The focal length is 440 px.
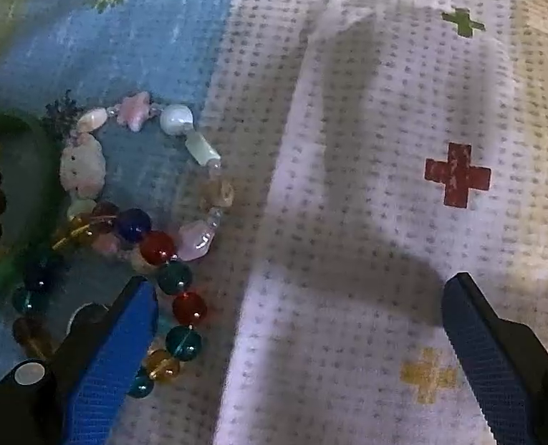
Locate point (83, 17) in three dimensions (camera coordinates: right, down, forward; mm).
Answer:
(-82, -84, 159)

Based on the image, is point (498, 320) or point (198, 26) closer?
point (498, 320)

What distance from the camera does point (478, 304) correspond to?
9.3cm

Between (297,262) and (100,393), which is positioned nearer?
(100,393)

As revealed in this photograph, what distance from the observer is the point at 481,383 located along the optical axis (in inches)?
3.37

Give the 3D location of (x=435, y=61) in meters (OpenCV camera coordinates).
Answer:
(0.052, -0.051, 0.129)

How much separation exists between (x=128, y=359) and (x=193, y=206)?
0.165 feet

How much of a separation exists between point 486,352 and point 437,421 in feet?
0.10

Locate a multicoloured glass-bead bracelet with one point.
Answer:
(158, 246)

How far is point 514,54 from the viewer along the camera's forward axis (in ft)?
0.41

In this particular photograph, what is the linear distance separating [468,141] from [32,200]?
144 mm

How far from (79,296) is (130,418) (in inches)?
1.58

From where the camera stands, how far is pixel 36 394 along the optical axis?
0.07m

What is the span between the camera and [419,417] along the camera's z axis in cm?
10.3

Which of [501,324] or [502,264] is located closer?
[501,324]

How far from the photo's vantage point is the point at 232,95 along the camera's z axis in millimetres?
136

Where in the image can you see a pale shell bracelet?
[174, 119]

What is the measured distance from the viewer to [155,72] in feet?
0.47

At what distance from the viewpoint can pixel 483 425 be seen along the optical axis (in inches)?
3.93
